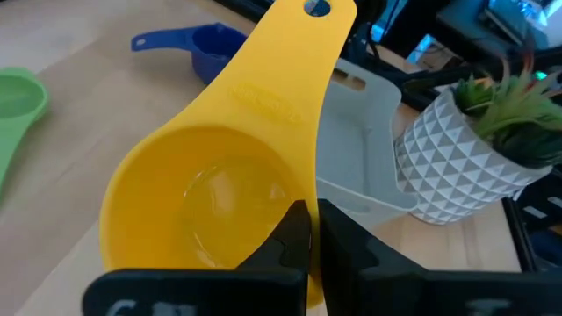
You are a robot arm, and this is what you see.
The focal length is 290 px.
**Question:** the depth at pixel (152, 63)? Round it.
**Answer:** The z-distance from the camera to pixel (152, 63) is 14 inches.

**Question:** From this vantage point, how far off is pixel (387, 50)? Round it.
**Answer:** From the look of it, pixel (387, 50) is 24 inches from the camera.

**Question:** Which one is more in the foreground, pixel (132, 172) or pixel (194, 187)?
**Answer:** Out of pixel (132, 172) and pixel (194, 187), closest to the camera is pixel (132, 172).

**Question:** Given pixel (354, 190) and pixel (510, 95), return the one farther from the camera.
**Answer:** When pixel (354, 190) and pixel (510, 95) are compared by camera distance, the farther is pixel (354, 190).

**Question:** What's the camera depth reading for pixel (404, 67)? Round it.
**Answer:** Seen from the camera, pixel (404, 67) lies at a depth of 23 inches.

**Question:** What's the as-the-crow-flies distance from pixel (152, 63) to pixel (194, 187)? Round it.
**Answer:** The distance separating pixel (152, 63) and pixel (194, 187) is roughly 11 inches.

